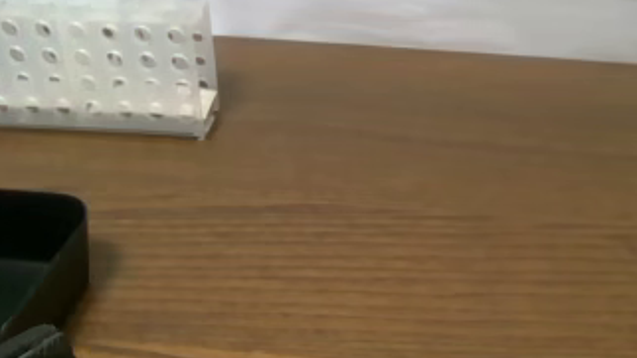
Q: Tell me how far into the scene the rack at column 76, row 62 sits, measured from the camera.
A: 18.4 inches
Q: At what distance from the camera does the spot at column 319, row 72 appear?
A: 22.7 inches
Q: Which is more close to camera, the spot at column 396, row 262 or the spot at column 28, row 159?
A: the spot at column 396, row 262
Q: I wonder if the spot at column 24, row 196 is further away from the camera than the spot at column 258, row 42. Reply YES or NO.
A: NO
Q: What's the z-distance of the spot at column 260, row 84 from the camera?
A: 22.0 inches
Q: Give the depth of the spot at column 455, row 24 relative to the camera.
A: 23.9 inches
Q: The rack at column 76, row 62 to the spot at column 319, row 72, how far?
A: 7.9 inches
